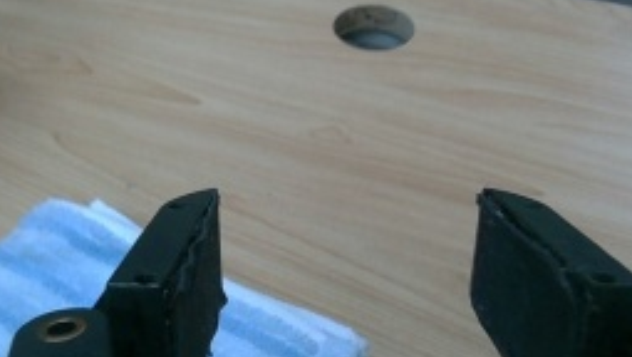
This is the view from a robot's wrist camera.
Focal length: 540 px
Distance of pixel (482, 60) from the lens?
About 31.0 cm.
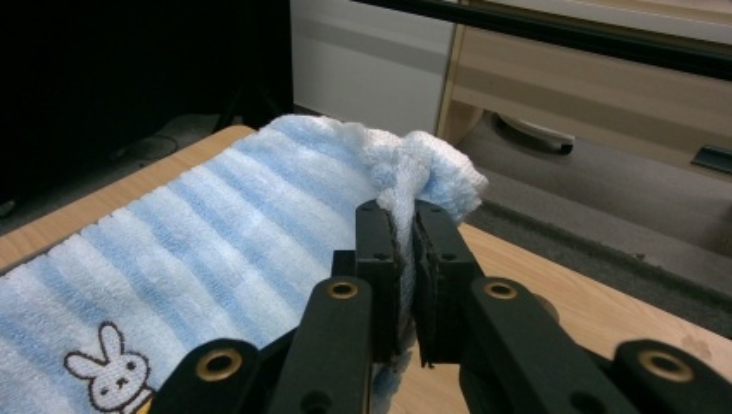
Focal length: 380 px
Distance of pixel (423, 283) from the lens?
About 8.4 cm.
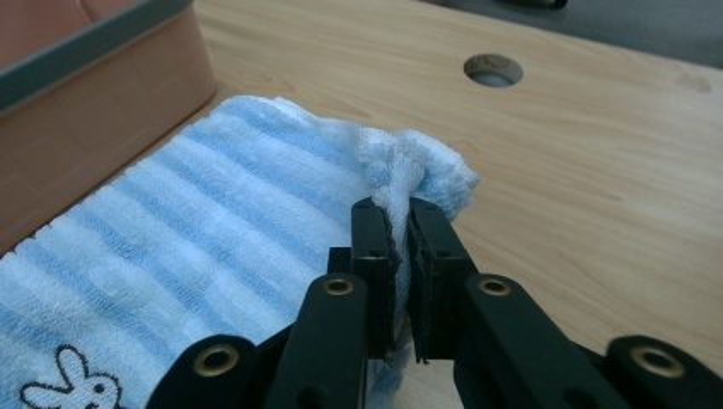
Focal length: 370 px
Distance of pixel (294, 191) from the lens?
About 15.6 cm.
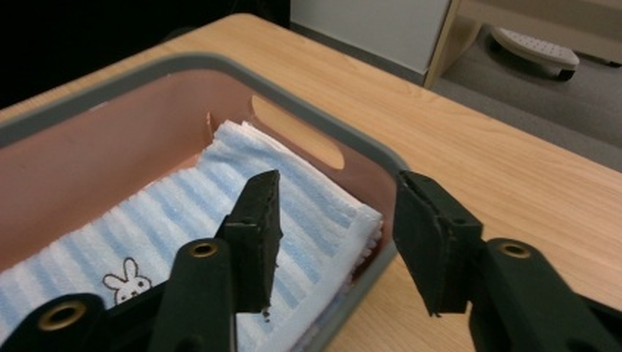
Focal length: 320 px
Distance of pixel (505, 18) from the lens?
About 104.9 cm.
